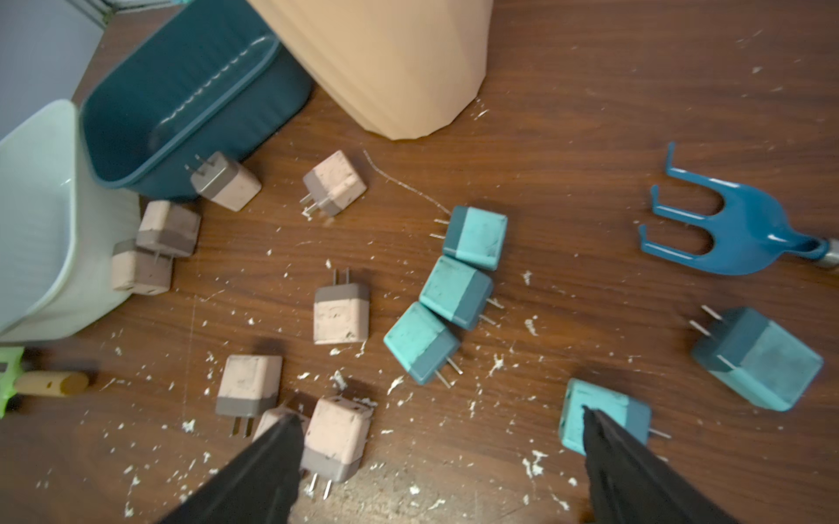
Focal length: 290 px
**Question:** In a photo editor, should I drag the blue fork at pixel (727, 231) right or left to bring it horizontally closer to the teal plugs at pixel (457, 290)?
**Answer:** left

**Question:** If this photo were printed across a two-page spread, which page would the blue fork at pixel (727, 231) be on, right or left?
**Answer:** right

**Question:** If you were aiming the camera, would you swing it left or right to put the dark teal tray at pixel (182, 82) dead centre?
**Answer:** left

